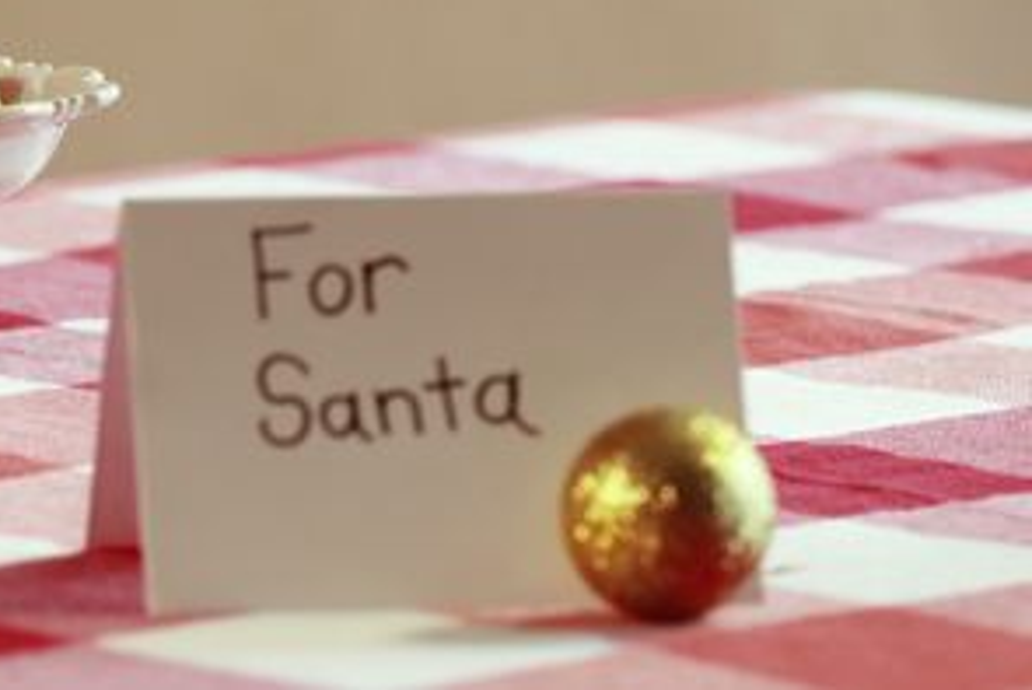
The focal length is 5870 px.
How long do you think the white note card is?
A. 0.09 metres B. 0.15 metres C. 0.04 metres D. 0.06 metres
B.
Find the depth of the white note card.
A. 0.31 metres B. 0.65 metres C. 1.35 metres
C.
